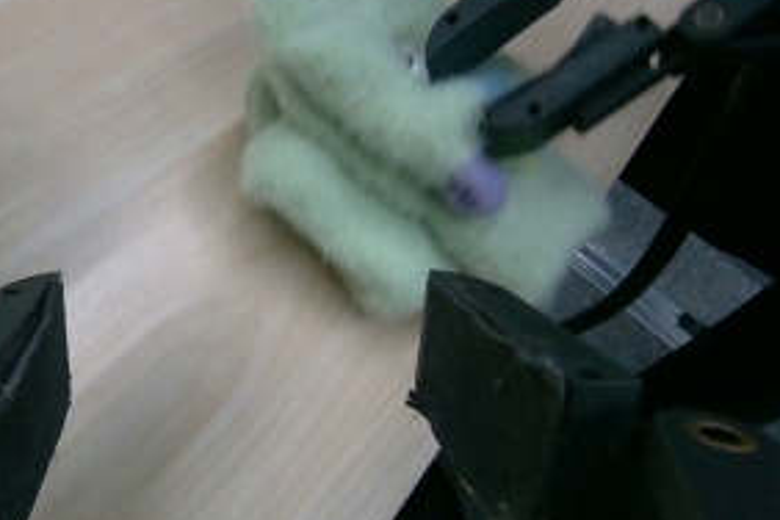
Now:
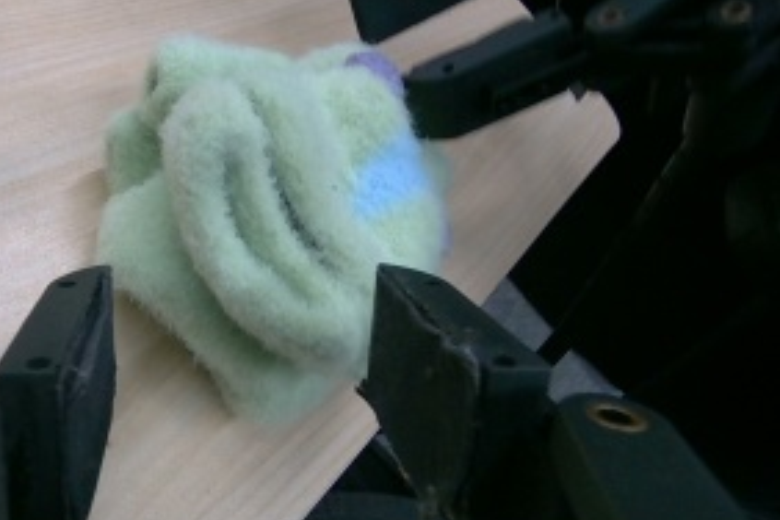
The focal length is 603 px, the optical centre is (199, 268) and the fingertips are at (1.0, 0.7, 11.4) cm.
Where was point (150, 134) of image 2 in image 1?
[271, 91]
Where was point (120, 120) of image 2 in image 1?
[252, 77]
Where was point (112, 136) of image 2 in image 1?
[248, 90]
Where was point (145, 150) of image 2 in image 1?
[271, 100]
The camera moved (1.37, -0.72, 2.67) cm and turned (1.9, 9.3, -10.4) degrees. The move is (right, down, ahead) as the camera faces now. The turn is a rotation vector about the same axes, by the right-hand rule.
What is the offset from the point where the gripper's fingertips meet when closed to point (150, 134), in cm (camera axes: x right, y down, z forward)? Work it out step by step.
Same point in image 1: (271, 91)
Lens distortion: small
With the camera's turn undone = (271, 91) rotated by (-1.9, -9.3, 10.4) degrees = (201, 121)
Shift in x = 201 - 150 = 51 px
Pixels from centre = 201 - 199 = 2 px
Depth = (focal length * move right - pixels from centre * move ahead) / shift = (603 * 1.37 - 2 * 2.67) / 51 = (826.11 - 5.34) / 51 = 820.77 / 51 = 16.1 cm
Right of the camera = (x - centre x) * depth / focal length = (150 - 199) * 16.1 / 603 = -1.3 cm
Down from the camera = (y - centre y) * depth / focal length = (134 - 268) * 16.1 / 603 = -3.6 cm
From the fingertips = (right, down, depth) - fingertips = (-1.3, -3.6, 16.1) - (1.0, 0.7, 11.4) = (-2.3, -4.3, 4.7) cm
Would the fingertips close on that exact spot? no
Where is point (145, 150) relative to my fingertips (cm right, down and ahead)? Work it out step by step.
Same point in image 1: (271, 100)
Lens distortion: small
With the camera's turn undone = (271, 100) rotated by (-1.9, -9.3, 10.4) degrees = (200, 129)
Shift in x = 200 - 145 = 55 px
Pixels from centre = 200 - 199 = 1 px
Depth = (focal length * move right - pixels from centre * move ahead) / shift = (603 * 1.37 - 1 * 2.67) / 55 = (826.11 - 2.67) / 55 = 823.44 / 55 = 15.0 cm
Right of the camera = (x - centre x) * depth / focal length = (145 - 199) * 15.0 / 603 = -1.3 cm
Down from the camera = (y - centre y) * depth / focal length = (150 - 268) * 15.0 / 603 = -2.9 cm
From the fingertips = (right, down, depth) - fingertips = (-1.3, -2.9, 15.0) - (1.0, 0.7, 11.4) = (-2.3, -3.6, 3.6) cm
Would the fingertips close on that exact spot? no
